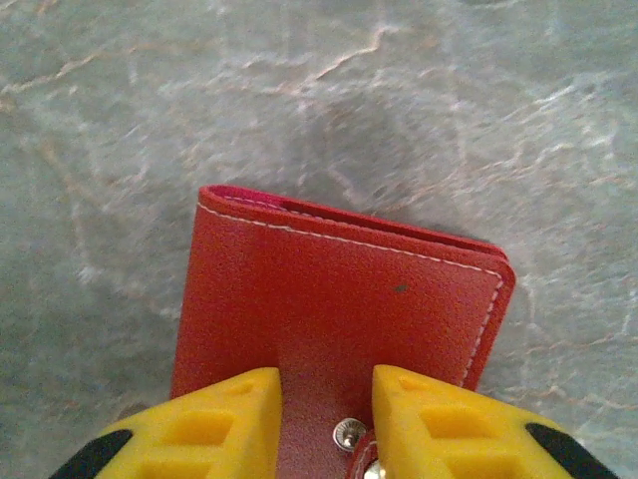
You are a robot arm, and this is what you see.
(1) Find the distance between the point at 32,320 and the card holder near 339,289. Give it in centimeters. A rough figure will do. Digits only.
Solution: 9
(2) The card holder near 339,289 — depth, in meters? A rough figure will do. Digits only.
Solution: 0.09
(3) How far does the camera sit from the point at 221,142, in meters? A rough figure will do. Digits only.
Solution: 0.10
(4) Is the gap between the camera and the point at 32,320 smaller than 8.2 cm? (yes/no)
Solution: No
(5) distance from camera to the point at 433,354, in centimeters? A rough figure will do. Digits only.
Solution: 9
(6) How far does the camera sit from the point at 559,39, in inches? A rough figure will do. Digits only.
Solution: 3
